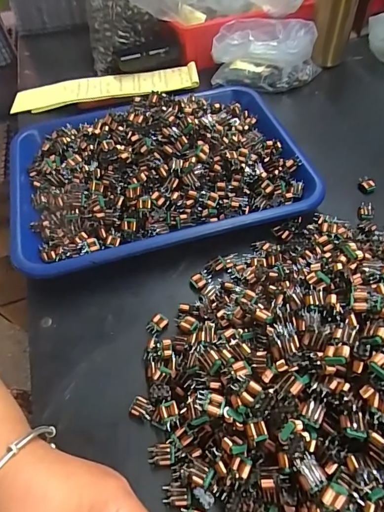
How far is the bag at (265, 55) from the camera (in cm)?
57.4
